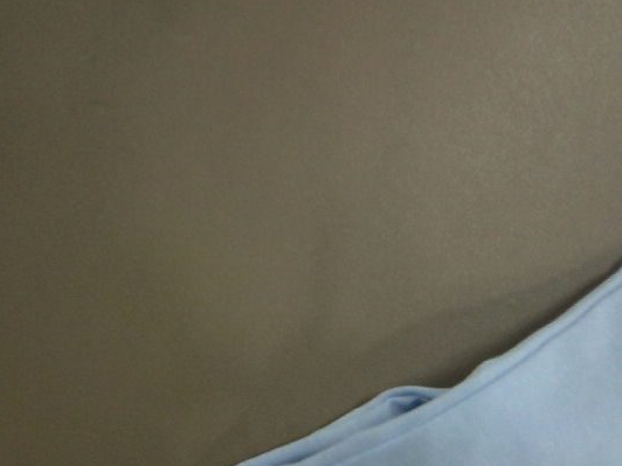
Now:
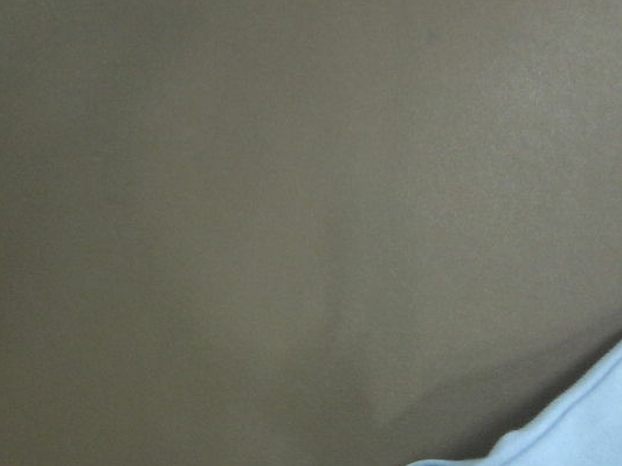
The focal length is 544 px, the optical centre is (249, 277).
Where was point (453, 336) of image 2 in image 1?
[438, 269]
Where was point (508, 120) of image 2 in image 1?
[506, 58]
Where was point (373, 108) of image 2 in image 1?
[373, 32]
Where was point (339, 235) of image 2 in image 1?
[330, 158]
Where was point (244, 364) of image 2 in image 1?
[226, 282]
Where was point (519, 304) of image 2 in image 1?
[506, 241]
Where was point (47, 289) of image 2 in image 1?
[24, 190]
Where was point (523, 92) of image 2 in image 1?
[523, 31]
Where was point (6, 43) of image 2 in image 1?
out of view
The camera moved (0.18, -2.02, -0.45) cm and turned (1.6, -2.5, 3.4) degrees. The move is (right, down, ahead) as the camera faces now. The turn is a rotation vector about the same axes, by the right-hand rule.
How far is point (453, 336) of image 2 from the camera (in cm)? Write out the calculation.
Same point in image 1: (438, 269)
Lens distortion: small
Without the rotation = (438, 269) rotated by (-1.6, 2.5, -3.4) degrees = (465, 272)
Disparity in y = 272 - 336 = -64 px
Pixels from centre = 272 - 277 = -5 px
Depth = (focal length × move down - pixels from centre × move ahead) / disparity = (544 × (-2.02) - (-5) × (-0.45)) / (-64) = (-1098.88 - 2.25) / (-64) = -1101.13 / (-64) = 17.2 cm
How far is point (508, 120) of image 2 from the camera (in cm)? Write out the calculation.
Same point in image 1: (506, 58)
Lens distortion: small
Without the rotation = (506, 58) rotated by (-1.6, 2.5, -3.4) degrees = (519, 55)
Disparity in y = 55 - 120 = -65 px
Pixels from centre = 55 - 277 = -222 px
Depth = (focal length × move down - pixels from centre × move ahead) / disparity = (544 × (-2.02) - (-222) × (-0.45)) / (-65) = (-1098.88 - 99.9) / (-65) = -1198.78 / (-65) = 18.4 cm
